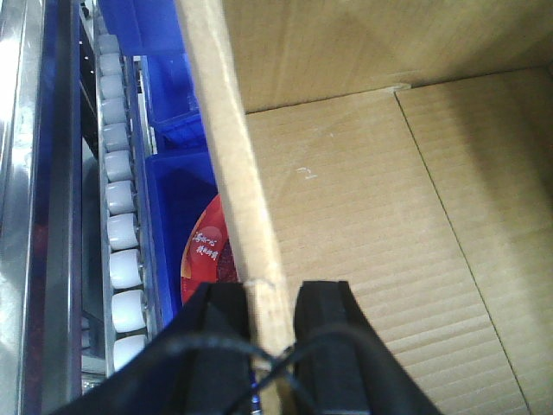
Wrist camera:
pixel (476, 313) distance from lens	29.7 cm
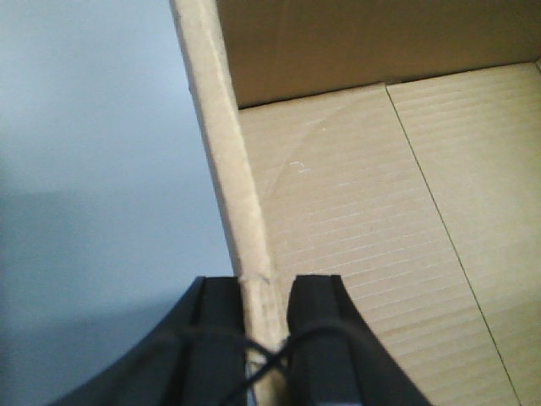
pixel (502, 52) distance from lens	34.6 cm
